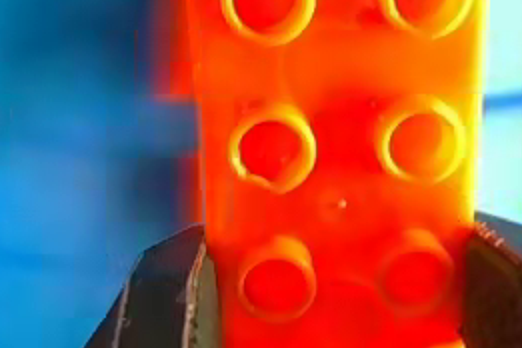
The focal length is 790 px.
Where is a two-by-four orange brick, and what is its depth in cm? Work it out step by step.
Location: (335, 19)
Edge pixels: (203, 174), (475, 166)
Size in pixels = sqrt((475 - 203)^2 + (174 - 166)^2) = 272 px
Actual size: about 3.1 cm
Depth = focal length * actual size / size in pixels = 790 * 3.1 / 272 = 9.0 cm
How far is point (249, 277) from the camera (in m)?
0.09
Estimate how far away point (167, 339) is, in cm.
7.0
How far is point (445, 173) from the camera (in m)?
0.09
